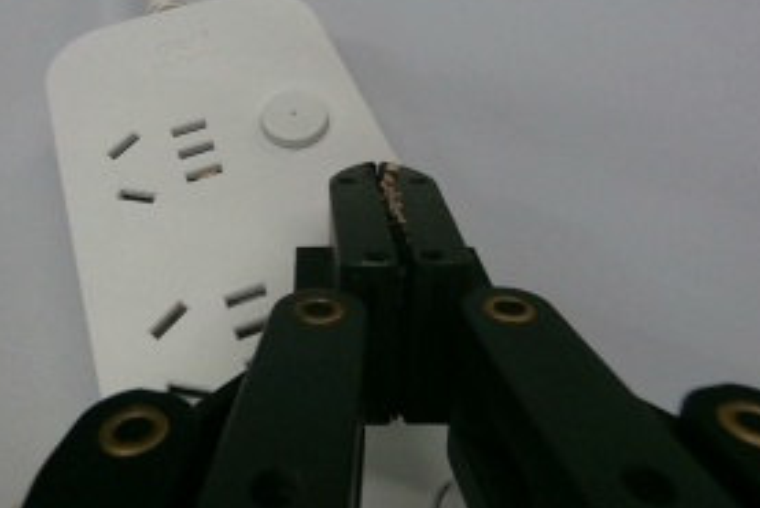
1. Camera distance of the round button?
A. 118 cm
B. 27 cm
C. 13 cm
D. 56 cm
C.
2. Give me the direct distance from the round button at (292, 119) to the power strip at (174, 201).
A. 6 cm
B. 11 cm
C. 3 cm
C.
